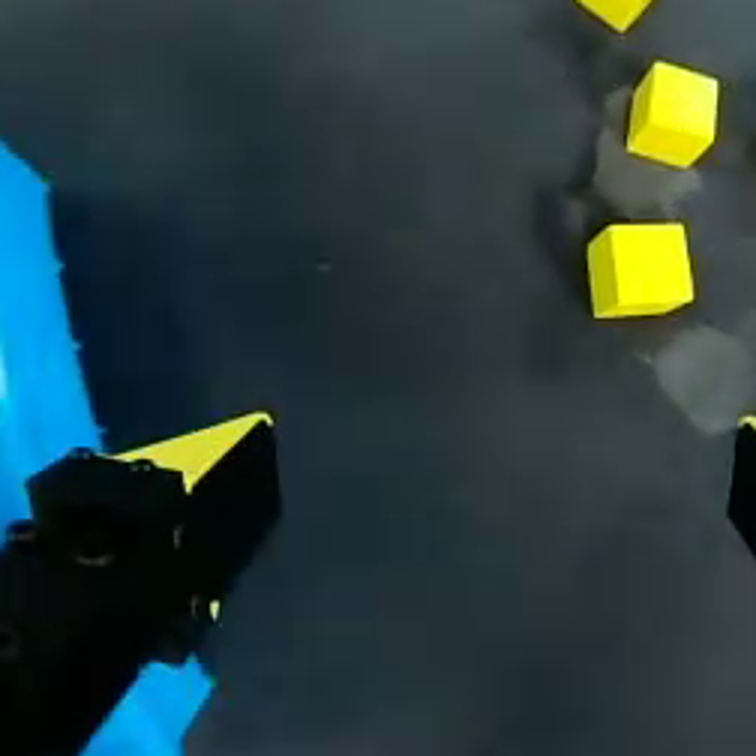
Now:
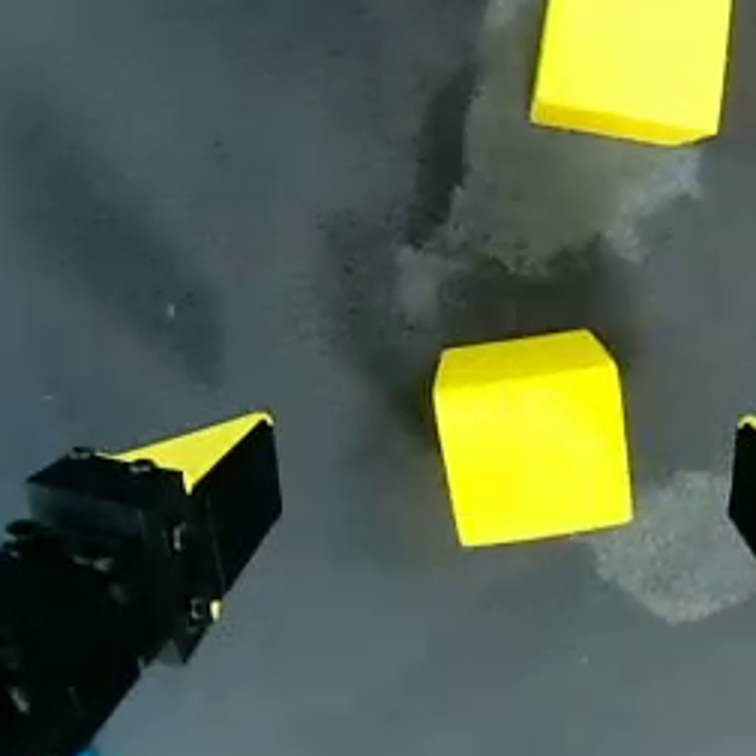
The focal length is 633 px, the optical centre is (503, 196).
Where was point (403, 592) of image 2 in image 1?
[554, 397]
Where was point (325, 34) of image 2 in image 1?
[534, 100]
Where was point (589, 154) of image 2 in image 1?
[650, 167]
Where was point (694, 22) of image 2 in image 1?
[703, 103]
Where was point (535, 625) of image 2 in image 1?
[629, 426]
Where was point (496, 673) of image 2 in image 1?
[604, 468]
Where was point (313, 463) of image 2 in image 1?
[513, 308]
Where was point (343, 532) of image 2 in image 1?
[524, 353]
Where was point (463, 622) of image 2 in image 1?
[588, 422]
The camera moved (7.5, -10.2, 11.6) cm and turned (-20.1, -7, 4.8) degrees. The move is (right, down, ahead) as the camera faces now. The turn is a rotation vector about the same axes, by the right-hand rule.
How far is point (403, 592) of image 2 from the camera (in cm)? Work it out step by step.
In image 1: (554, 397)
Lens distortion: too large to triangulate
Depth: about 12.5 cm
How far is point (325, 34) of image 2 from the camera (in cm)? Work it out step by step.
In image 1: (534, 100)
Lens distortion: too large to triangulate
Depth: about 12.5 cm
